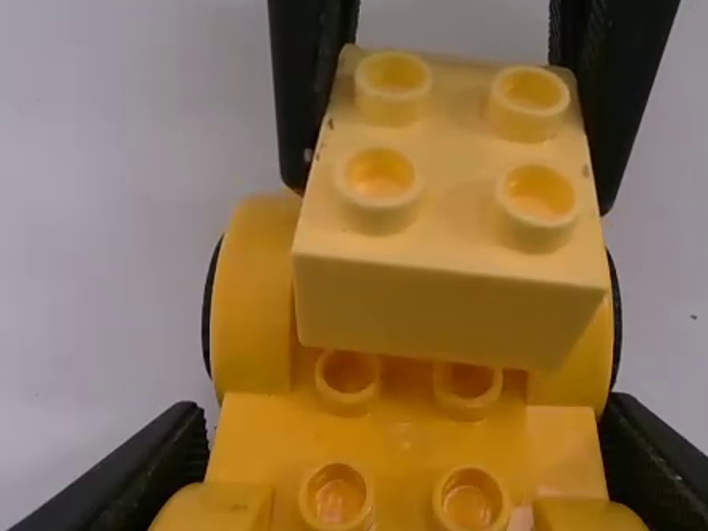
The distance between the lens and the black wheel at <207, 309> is 93mm.
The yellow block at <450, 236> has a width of 33mm.
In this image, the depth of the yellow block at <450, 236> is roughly 68mm.
